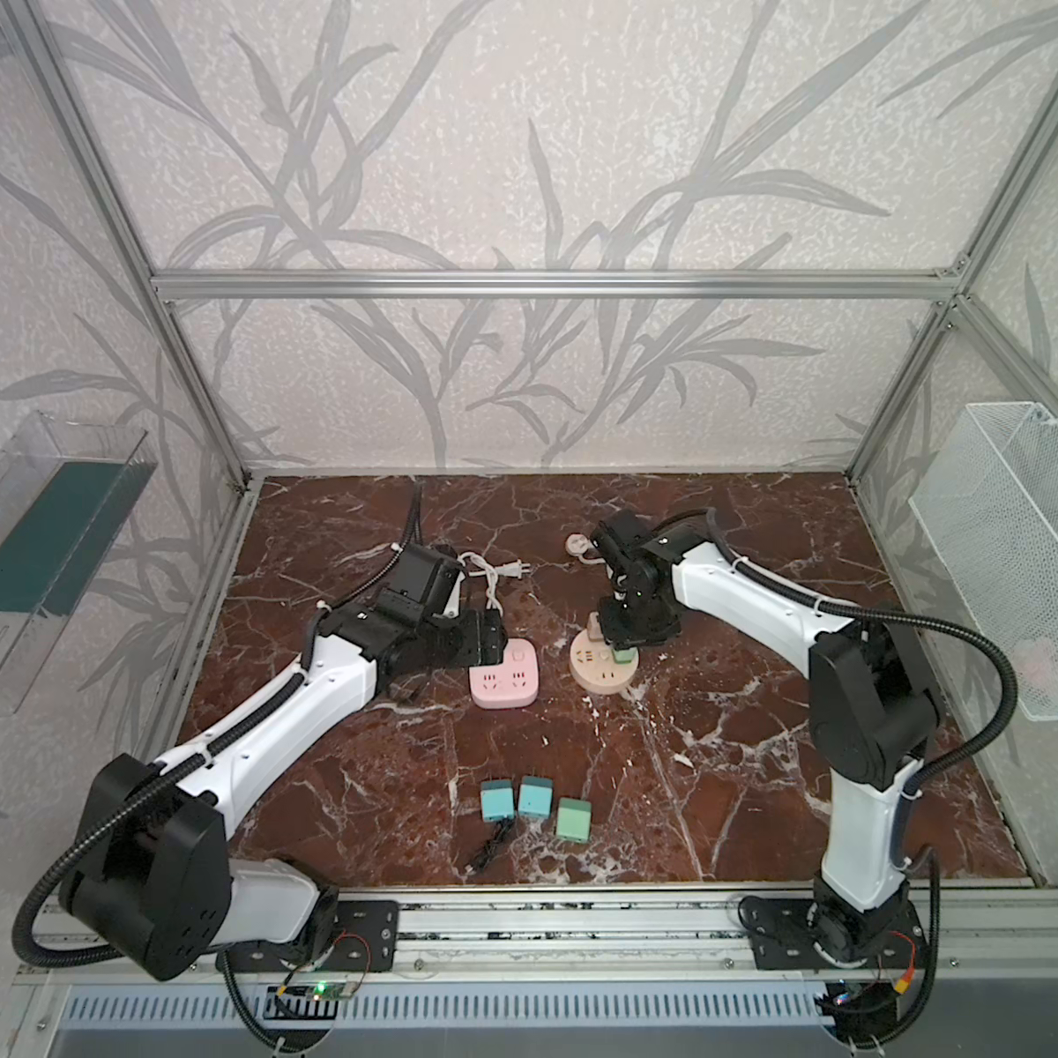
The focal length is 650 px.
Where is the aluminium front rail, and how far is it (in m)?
(987, 934), 0.769 m
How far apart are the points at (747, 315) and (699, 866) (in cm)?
81.2
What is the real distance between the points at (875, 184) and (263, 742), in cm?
100.8
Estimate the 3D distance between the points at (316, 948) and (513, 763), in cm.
31.7
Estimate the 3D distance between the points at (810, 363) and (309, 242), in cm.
83.0
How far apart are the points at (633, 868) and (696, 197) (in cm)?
89.1
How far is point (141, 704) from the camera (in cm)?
97.2
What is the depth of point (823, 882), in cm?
66.7
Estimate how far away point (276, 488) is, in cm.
122.6
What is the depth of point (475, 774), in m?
0.878
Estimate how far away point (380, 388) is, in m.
1.141
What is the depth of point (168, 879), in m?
0.409
